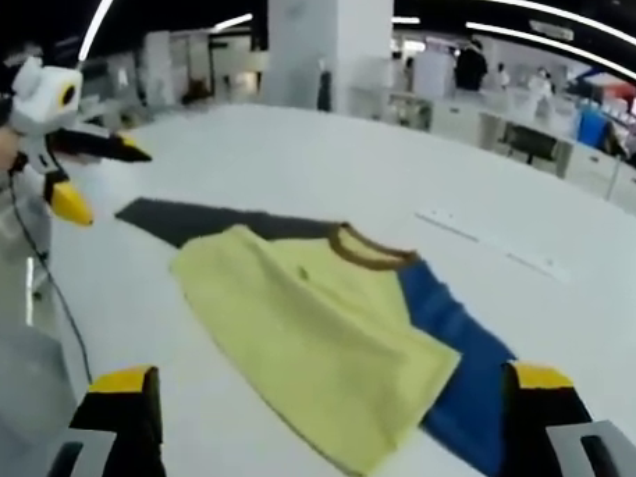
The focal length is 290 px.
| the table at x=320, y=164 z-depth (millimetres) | 717 |
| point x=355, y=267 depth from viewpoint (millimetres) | 390 |
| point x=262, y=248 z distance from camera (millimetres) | 381 |
